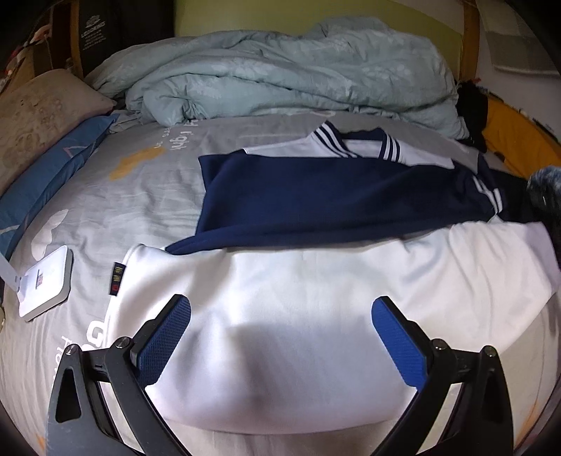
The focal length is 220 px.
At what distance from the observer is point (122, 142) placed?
0.455 m

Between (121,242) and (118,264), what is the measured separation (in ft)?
0.352

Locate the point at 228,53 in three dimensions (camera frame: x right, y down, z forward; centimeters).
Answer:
(-14.0, -50.6, 43.4)

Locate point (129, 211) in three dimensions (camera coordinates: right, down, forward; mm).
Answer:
(-212, -33, 253)

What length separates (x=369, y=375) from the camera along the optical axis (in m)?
0.111

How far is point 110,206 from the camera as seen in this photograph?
0.863 ft

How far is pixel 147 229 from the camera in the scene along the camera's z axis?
228 mm

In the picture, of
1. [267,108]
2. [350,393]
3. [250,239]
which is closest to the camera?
[350,393]

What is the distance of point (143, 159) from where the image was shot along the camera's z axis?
0.367 m

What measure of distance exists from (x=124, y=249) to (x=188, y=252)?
120 millimetres

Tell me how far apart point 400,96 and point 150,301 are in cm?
69.8

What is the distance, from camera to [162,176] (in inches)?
12.47

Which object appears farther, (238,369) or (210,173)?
(210,173)

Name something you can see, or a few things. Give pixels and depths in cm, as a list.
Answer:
- white-and-navy jersey (316, 281): 16.4 cm
- bed (140, 196): 27.6 cm

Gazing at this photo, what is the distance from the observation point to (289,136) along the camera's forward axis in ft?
1.378

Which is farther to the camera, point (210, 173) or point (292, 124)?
point (292, 124)

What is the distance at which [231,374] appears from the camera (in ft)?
0.356

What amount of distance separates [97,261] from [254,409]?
9.30 inches
